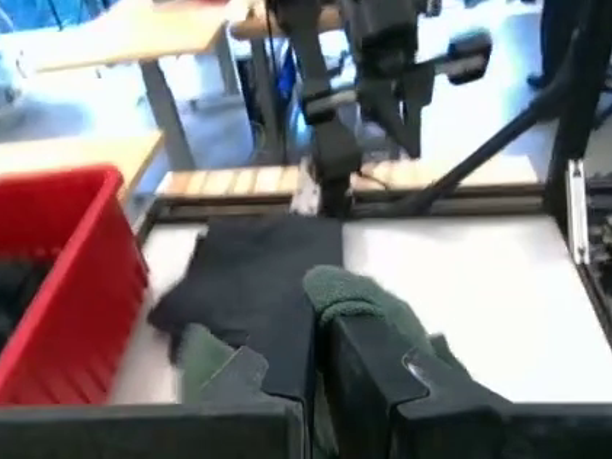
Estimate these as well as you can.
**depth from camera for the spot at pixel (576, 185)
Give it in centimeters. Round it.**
72 centimeters.

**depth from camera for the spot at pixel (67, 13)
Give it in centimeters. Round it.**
344 centimeters.

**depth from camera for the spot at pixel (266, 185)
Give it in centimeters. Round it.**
96 centimeters.

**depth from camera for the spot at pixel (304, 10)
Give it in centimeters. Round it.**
71 centimeters.

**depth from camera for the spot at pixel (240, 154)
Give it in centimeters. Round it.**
263 centimeters.

